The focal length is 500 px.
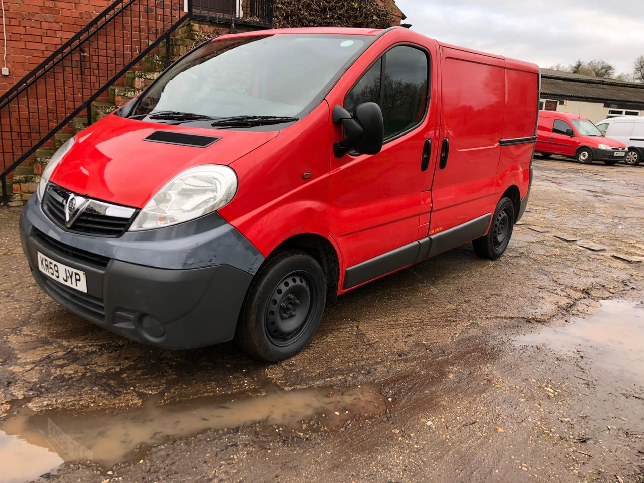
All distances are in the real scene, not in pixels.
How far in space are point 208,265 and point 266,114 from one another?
1.07 meters

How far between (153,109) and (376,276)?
6.27 feet

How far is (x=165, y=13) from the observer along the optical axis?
8188 mm

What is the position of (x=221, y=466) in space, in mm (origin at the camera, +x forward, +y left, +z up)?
(2154, 433, -972)

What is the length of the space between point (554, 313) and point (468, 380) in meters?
1.55

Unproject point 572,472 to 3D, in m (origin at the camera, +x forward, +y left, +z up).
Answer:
(2.27, -1.14, -1.05)

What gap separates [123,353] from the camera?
2.97m

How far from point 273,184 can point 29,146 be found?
236 inches

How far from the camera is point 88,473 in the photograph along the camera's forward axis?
6.73ft

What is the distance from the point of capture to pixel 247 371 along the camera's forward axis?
9.51 ft

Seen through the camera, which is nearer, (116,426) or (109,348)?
(116,426)

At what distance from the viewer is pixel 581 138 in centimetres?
1784

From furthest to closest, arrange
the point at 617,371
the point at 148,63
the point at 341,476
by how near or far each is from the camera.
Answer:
1. the point at 148,63
2. the point at 617,371
3. the point at 341,476

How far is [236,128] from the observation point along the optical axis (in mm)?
2795

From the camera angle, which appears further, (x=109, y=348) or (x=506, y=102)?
(x=506, y=102)

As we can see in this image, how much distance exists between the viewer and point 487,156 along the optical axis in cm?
454

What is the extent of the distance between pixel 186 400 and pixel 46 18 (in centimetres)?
675

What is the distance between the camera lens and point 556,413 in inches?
107

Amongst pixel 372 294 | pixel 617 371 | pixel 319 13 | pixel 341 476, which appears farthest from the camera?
pixel 319 13

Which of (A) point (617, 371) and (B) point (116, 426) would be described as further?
(A) point (617, 371)

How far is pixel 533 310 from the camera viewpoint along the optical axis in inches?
164

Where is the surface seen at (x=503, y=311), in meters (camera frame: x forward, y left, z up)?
(4.12, -1.50, -0.58)

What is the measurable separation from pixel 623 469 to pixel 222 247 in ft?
7.06
